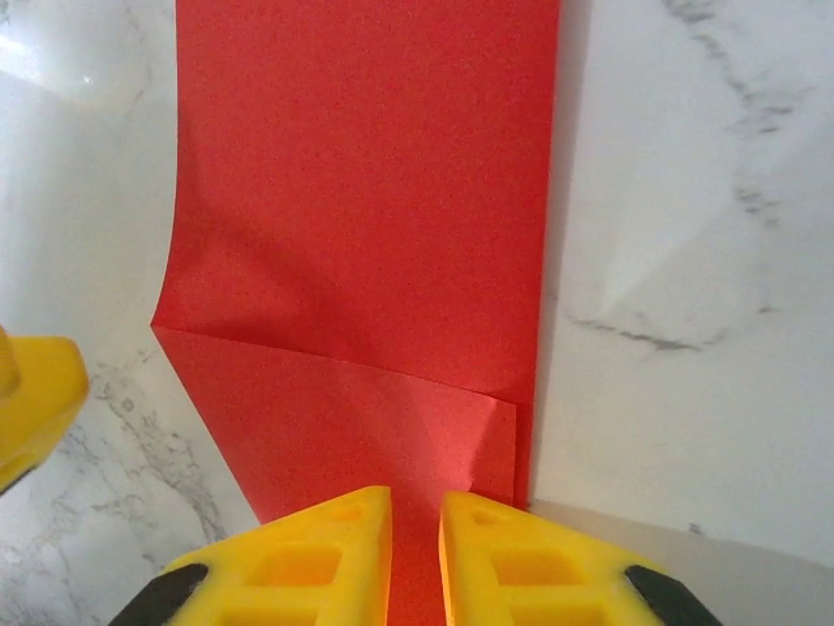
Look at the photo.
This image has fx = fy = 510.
I can touch the red sheet at (366, 137) with my fingertips by moving 0.011 m to the left, 0.062 m up and 0.035 m forward.
